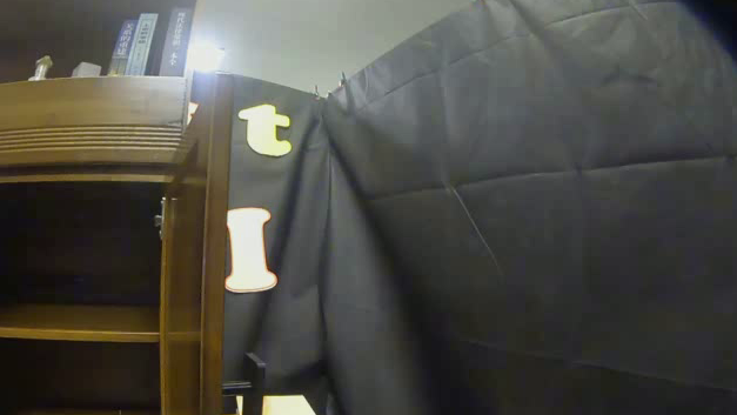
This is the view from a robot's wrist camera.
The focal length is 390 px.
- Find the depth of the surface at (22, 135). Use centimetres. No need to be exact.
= 32
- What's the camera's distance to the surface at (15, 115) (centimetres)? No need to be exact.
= 32
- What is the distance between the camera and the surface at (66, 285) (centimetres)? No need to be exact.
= 56
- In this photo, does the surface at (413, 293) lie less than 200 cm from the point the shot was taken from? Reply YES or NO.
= YES
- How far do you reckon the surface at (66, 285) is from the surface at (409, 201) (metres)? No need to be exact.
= 0.87
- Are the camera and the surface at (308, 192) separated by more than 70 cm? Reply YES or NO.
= YES
